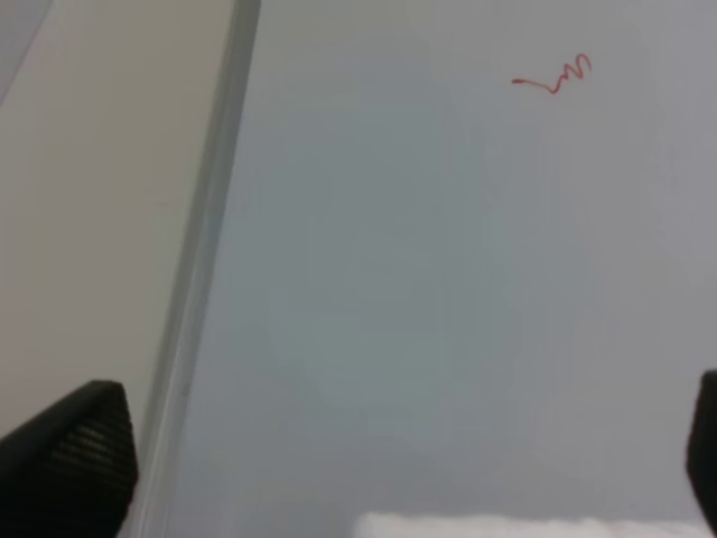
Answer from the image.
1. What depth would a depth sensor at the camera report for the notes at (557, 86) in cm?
49.8
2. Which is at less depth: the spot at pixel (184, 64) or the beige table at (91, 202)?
beige table at (91, 202)
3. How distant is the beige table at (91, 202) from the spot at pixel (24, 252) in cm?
5.1
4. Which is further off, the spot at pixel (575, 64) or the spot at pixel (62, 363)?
spot at pixel (575, 64)
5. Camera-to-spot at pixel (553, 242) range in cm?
42.0
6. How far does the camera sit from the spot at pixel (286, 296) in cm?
40.0
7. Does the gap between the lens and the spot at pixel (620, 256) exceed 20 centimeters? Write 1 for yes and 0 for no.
1
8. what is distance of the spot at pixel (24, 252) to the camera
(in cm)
42.2
